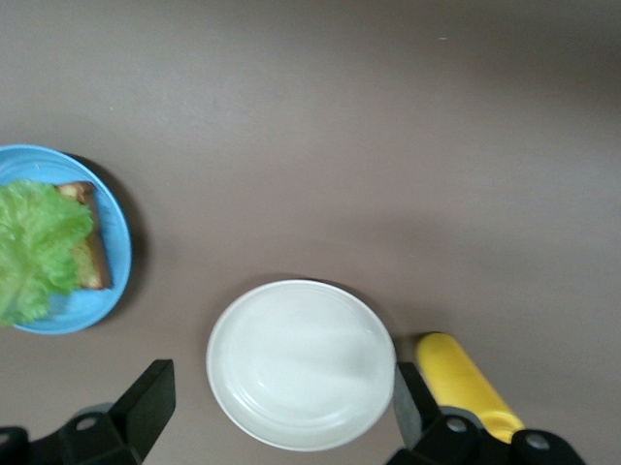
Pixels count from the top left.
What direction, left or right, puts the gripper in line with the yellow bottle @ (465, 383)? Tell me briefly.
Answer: Right for the yellow bottle @ (465, 383).
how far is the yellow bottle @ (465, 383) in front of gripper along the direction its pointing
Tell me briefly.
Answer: 140 mm along the approach axis.
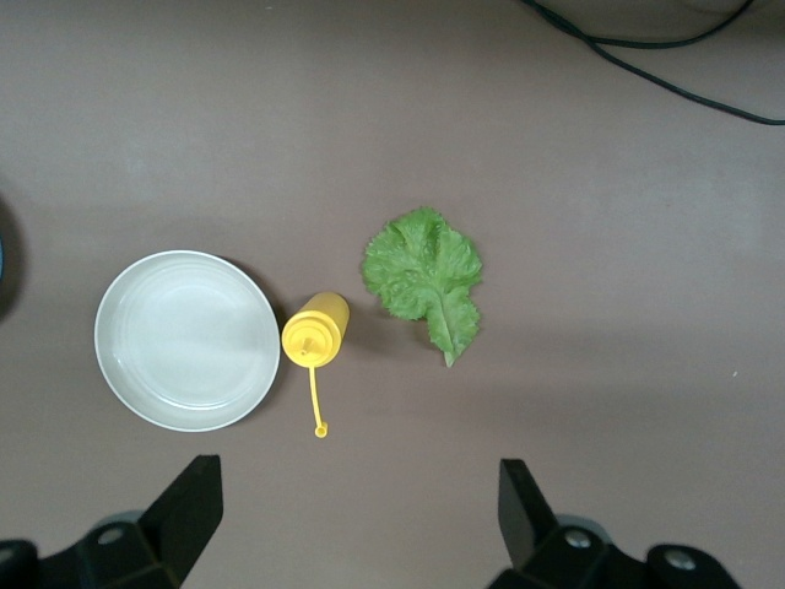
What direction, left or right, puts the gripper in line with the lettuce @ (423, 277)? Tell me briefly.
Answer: Right for the lettuce @ (423, 277).
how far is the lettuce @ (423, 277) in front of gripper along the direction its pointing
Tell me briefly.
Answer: 344 mm along the approach axis.
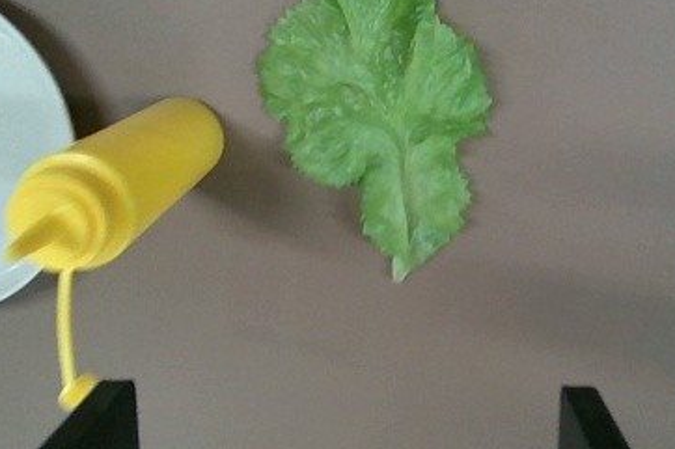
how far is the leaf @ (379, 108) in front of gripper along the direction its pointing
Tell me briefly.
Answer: 223 mm along the approach axis.
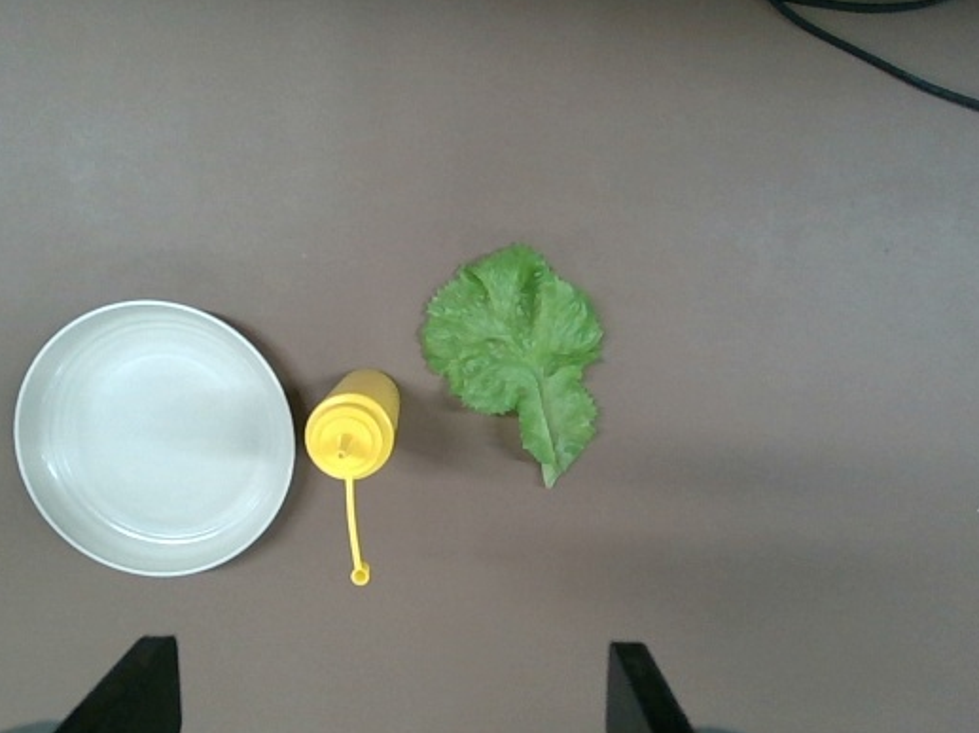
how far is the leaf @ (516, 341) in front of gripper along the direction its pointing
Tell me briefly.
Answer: 356 mm along the approach axis.
